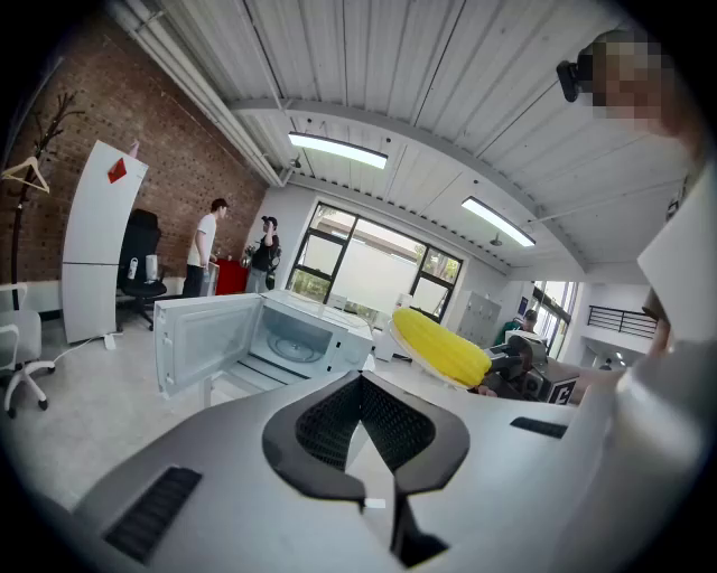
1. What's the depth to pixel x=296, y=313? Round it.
0.6 m
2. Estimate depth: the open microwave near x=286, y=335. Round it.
0.8 m
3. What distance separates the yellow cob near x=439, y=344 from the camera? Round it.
0.2 m
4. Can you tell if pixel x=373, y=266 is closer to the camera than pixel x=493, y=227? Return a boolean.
false
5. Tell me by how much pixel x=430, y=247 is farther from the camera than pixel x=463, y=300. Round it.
0.5 m
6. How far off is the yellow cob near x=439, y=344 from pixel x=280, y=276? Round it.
3.7 m
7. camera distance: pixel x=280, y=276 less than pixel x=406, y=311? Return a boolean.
false
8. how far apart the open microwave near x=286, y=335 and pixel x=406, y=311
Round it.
0.7 m
